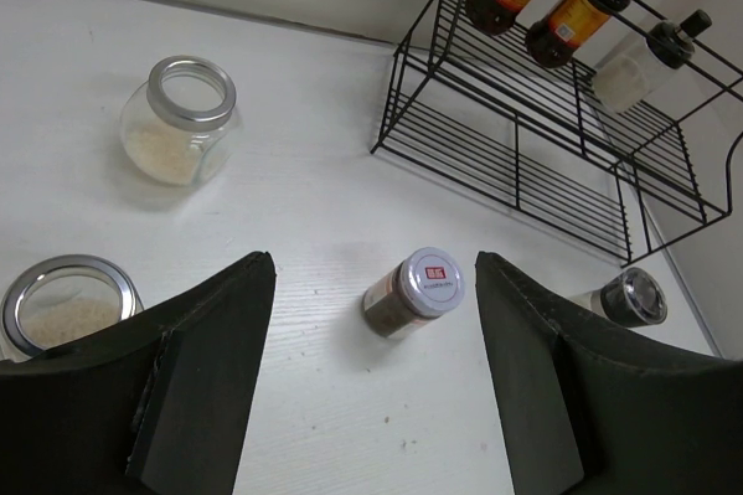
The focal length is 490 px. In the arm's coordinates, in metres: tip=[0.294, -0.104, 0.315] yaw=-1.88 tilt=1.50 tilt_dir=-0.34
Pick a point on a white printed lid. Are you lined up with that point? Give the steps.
White printed lid: pixel (432, 282)
Spot straight below the gripper: (209, 426)
Gap right in the picture ≈ 0.151 m
Gap up in the picture ≈ 0.115 m
Picture right, in the arm's axes = (cos(yaw), sin(yaw)) = (cos(-1.88), sin(-1.88)) = (-0.304, -0.953)
Picture up, in the arm's axes = (-sin(yaw), cos(yaw)) = (0.953, -0.304)
Move = gap right × picture right + gap up × picture up = 0.151 × (-0.304, -0.953) + 0.115 × (0.953, -0.304) = (0.064, -0.179) m
Target = tip + move = (0.294, -0.104) + (0.064, -0.179) = (0.358, -0.283) m
Distance to move = √(0.064² + (-0.179)²) = 0.190 m
Lined up (within 0.02 m)? 0.190 ≥ 0.02, so no
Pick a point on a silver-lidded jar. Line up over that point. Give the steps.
Silver-lidded jar: pixel (68, 297)
Spot straight below the gripper: (209, 426)
Gap right in the picture ≈ -0.124 m
Gap up in the picture ≈ 0.082 m
Picture right, in the arm's axes = (cos(yaw), sin(yaw)) = (cos(-1.88), sin(-1.88)) = (-0.304, -0.953)
Picture up, in the arm's axes = (-sin(yaw), cos(yaw)) = (0.953, -0.304)
Move = gap right × picture right + gap up × picture up = -0.124 × (-0.304, -0.953) + 0.082 × (0.953, -0.304) = (0.116, 0.093) m
Target = tip + move = (0.294, -0.104) + (0.116, 0.093) = (0.410, -0.011) m
Distance to move = √(0.116² + 0.093²) = 0.149 m
Lined up already (within 0.02 m)? 0.149 ≥ 0.02, so no
